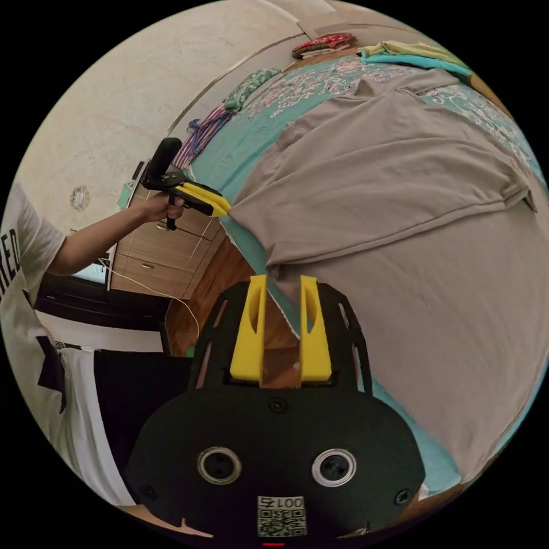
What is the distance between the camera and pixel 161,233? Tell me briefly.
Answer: Approximately 104.2 cm.
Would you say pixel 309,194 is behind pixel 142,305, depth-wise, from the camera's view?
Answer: No
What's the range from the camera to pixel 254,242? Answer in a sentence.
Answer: Its depth is about 28.8 cm.
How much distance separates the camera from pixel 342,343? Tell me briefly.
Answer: Approximately 7.0 cm.
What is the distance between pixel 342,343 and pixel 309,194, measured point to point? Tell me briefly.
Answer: Somewhere around 22.9 cm.
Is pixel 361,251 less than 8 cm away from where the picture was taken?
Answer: No
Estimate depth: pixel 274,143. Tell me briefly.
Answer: Close to 32.5 cm.
